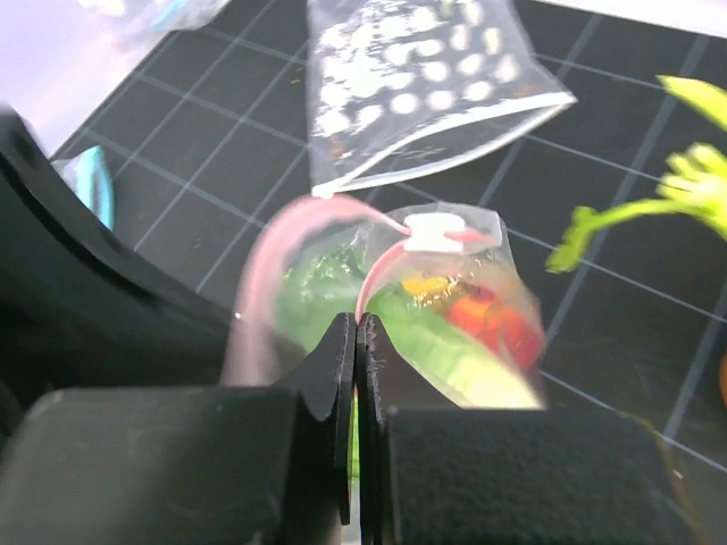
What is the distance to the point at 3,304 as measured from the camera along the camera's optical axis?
0.091 m

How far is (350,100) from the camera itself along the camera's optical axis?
1.676 feet

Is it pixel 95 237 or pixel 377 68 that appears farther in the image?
pixel 377 68

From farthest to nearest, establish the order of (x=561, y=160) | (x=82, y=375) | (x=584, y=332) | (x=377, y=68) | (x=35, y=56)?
(x=35, y=56) > (x=377, y=68) > (x=561, y=160) > (x=584, y=332) > (x=82, y=375)

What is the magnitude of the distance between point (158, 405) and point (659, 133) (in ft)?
1.688

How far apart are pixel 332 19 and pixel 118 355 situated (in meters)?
0.530

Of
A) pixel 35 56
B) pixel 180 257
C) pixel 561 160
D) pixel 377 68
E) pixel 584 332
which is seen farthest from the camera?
pixel 35 56

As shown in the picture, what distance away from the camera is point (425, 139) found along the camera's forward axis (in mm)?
470

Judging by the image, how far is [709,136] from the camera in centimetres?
41.4

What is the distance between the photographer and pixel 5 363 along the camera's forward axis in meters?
0.098

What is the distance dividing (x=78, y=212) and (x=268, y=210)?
36.9 centimetres

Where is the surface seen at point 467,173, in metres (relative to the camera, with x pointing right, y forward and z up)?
(0.103, 0.450, 0.100)

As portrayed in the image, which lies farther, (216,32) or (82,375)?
(216,32)

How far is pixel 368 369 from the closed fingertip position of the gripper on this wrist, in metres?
0.056

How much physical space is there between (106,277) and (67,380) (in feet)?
0.094

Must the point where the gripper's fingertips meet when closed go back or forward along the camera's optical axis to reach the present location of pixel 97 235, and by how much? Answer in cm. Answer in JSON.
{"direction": "back", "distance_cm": 3.0}

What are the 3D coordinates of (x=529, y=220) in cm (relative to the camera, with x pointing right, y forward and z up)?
(15.4, 41.6, 4.8)

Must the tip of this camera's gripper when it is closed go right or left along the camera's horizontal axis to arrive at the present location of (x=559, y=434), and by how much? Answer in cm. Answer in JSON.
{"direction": "right", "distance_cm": 1.7}

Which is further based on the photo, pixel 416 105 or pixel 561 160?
pixel 416 105

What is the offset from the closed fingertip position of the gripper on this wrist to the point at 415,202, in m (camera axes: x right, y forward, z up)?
(0.053, 0.299, 0.088)

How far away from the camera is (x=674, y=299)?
0.363 meters

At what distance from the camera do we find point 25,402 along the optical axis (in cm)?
10.2

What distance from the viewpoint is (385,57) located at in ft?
1.727

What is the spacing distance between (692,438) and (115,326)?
38.4 cm

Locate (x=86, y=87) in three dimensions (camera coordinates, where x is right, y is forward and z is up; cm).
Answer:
(-40.0, 63.2, 26.4)

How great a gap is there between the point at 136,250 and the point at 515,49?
460 mm

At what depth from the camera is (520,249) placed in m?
0.407
